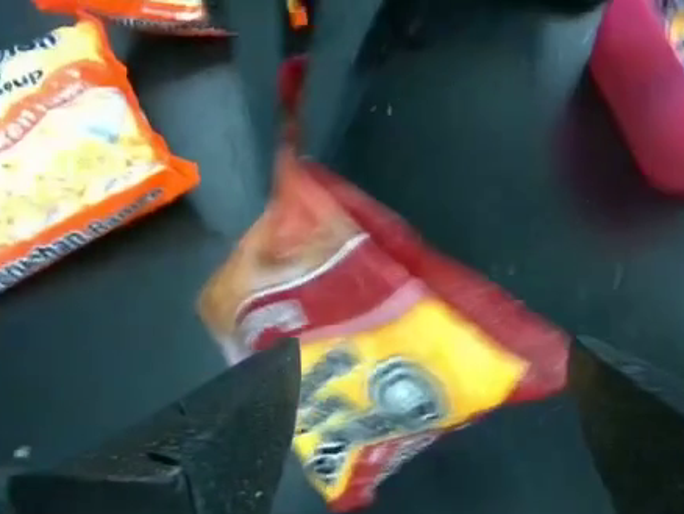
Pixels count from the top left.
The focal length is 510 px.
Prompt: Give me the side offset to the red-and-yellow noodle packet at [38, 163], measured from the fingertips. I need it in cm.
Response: Maybe 17.5 cm to the left.

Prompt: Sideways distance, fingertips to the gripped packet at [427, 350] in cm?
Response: I'd say 0.4 cm to the left.

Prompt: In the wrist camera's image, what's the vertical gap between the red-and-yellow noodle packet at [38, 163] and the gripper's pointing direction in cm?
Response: Target offset 2.5 cm up.

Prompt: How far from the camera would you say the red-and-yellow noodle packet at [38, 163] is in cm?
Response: About 22.9 cm.

